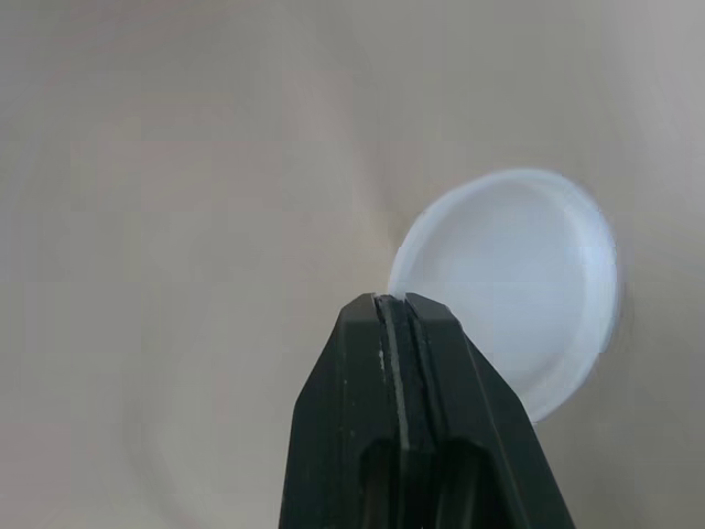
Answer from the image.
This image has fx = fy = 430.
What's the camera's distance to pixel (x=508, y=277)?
11.5cm
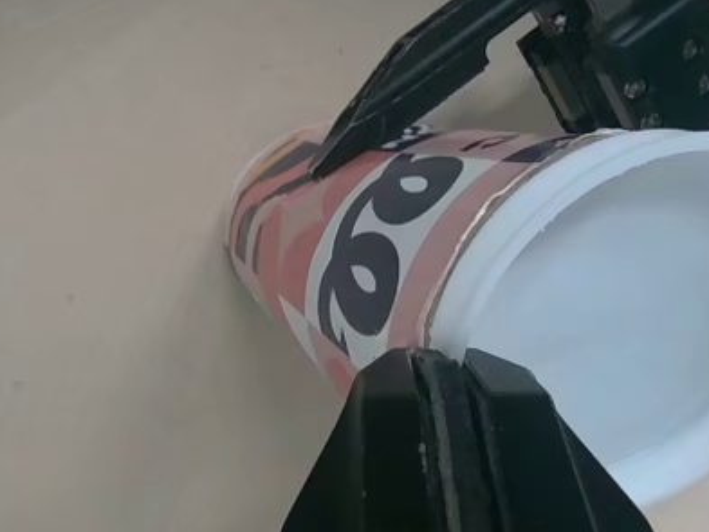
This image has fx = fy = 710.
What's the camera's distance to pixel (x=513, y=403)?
7.3cm
